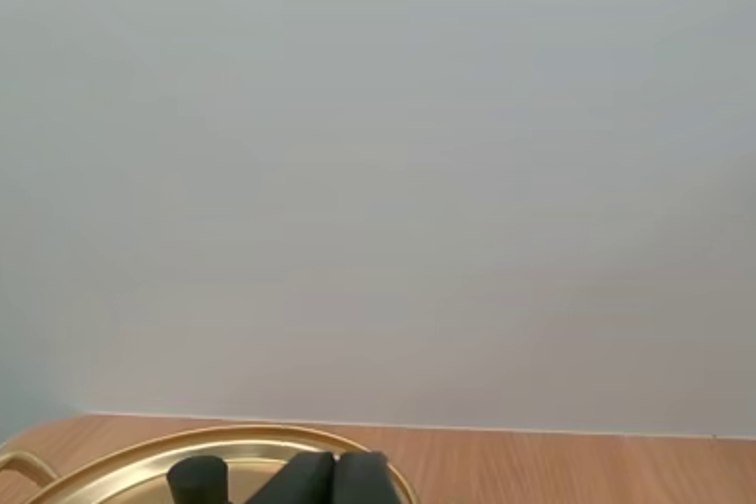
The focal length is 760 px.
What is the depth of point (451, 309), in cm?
48.7
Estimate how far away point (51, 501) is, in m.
0.315
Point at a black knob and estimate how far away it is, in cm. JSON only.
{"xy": [200, 477], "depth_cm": 28.3}
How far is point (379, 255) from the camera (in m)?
0.480
